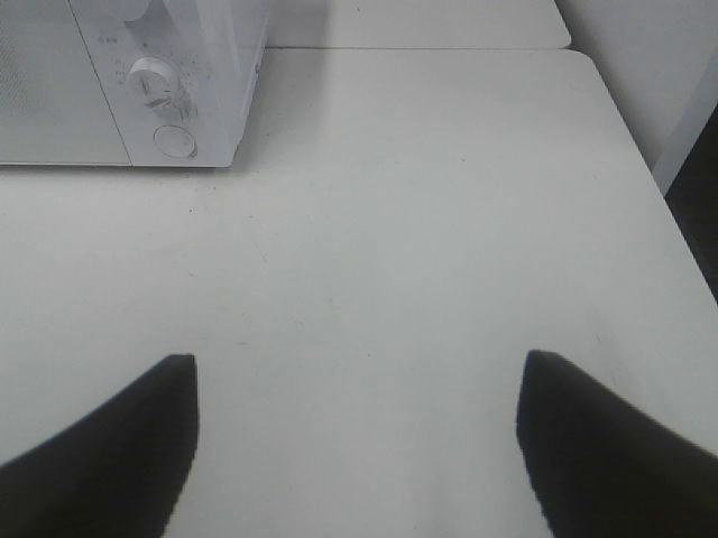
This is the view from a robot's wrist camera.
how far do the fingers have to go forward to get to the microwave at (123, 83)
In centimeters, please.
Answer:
37.6 centimeters ahead.
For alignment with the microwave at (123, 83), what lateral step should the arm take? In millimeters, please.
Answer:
Maybe 182 millimeters left.
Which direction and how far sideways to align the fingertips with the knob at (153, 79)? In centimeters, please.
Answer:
My estimate is 15.1 centimeters left.
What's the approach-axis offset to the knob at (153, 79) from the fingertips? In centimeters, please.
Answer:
Around 35.3 centimeters to go.
